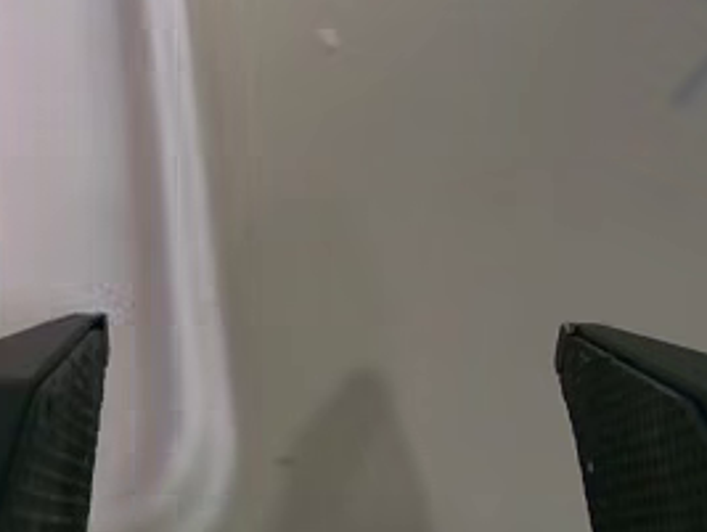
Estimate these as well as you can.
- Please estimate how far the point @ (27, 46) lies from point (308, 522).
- ~10.0 centimetres
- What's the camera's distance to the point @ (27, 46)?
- ~18.1 centimetres
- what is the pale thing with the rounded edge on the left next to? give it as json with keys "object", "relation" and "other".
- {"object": "pale thing with rounded edge", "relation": "next to", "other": "plain grey surface"}
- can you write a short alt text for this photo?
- a blurry close view from a gripper of a mostly bare greyish surface, with a whitish curved edge on the left.
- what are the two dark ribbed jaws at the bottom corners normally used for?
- they're used for gripping and holding things.
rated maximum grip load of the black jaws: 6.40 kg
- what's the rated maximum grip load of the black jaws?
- 6.40 kg
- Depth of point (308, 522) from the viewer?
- ~13.4 centimetres
